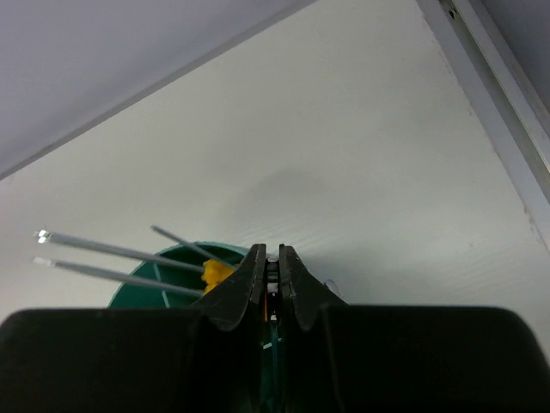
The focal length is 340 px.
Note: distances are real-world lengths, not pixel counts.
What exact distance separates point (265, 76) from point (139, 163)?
15.6cm

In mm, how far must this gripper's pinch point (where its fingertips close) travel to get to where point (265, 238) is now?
133

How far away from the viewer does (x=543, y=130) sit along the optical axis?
0.793 feet

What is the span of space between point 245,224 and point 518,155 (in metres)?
0.21

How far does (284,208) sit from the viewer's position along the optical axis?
0.28 metres

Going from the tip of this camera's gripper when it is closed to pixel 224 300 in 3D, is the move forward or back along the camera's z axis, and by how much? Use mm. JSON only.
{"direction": "back", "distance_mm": 65}

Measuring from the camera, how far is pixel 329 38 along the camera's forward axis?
0.29 meters

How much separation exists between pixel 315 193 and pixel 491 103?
14.7 centimetres

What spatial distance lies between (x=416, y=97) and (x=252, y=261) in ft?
0.69

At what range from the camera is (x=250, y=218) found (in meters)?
0.29

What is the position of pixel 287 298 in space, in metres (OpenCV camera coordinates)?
(0.004, 0.024, 0.088)

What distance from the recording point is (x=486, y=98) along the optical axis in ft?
0.83

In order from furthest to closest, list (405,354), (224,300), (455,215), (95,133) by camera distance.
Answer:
1. (95,133)
2. (455,215)
3. (224,300)
4. (405,354)

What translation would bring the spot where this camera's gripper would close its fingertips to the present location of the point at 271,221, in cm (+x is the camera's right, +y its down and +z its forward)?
(-0.1, -0.7, 13.3)

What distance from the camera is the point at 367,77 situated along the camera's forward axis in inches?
10.84

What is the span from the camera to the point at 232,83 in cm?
32.5

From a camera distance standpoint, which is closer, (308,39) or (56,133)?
(308,39)

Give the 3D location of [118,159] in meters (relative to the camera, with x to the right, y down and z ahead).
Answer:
(-0.165, -0.049, 0.363)

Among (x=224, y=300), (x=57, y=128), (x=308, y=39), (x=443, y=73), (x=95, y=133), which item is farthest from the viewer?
(x=57, y=128)

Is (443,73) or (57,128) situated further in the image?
(57,128)

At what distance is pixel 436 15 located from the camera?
27.7 cm

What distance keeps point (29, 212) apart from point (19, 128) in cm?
10.0

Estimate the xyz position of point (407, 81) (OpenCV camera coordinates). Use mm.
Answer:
(106, -96, 262)

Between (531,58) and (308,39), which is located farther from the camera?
(308,39)

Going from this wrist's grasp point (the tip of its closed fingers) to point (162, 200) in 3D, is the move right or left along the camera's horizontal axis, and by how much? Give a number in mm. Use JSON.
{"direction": "left", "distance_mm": 106}

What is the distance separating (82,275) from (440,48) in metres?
0.39

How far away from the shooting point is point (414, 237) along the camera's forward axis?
0.24 meters
